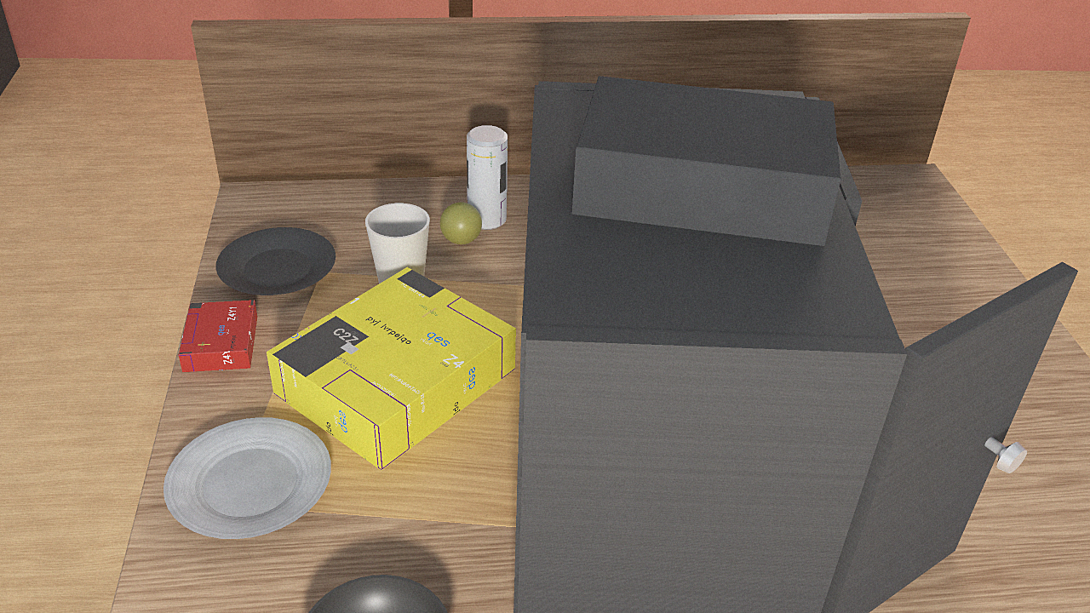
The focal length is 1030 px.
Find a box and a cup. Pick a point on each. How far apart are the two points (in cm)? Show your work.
Box: pixel (218, 336), depth ≈ 115.8 cm
Cup: pixel (398, 248), depth ≈ 120.4 cm
Offset in the image plane ≈ 22.0 cm
Depth offset = 120.4 − 115.8 = 4.6 cm
Total distance = √(offset in the image plane² + depth offset²) = √(22.0² + 4.6²) = 22.5 cm
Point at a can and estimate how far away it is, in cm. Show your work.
Pixel: (487, 174)
Opposite edges: (487, 125), (487, 229)
Size in the image = 229 − 125 = 104 px
Actual size ≈ 14.0 cm
Depth = focal length × actual size ÷ size in the image = 1030 × 14.0 ÷ 104 = 138.7 cm
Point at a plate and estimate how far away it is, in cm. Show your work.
Pixel: (275, 260)
Opposite edges: (216, 261), (334, 261)
Size in the image = 334 − 216 = 118 px
Actual size ≈ 14.6 cm
Depth = focal length × actual size ÷ size in the image = 1030 × 14.6 ÷ 118 = 127.4 cm
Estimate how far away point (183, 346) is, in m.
1.14
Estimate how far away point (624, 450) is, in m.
0.75
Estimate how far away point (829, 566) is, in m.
0.83
